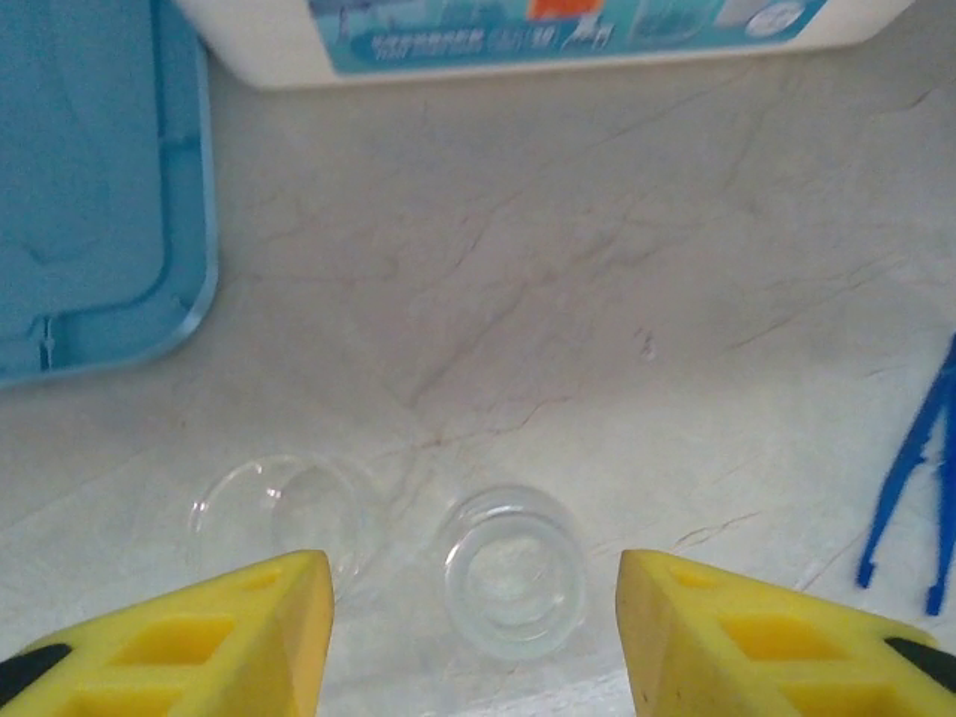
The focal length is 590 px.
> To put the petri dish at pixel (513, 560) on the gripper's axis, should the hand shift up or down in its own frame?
Down.
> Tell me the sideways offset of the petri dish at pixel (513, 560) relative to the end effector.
15 millimetres to the right.
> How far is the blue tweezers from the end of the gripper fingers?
Approximately 220 millimetres.
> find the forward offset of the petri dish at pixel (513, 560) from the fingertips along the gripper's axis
Approximately 92 millimetres.
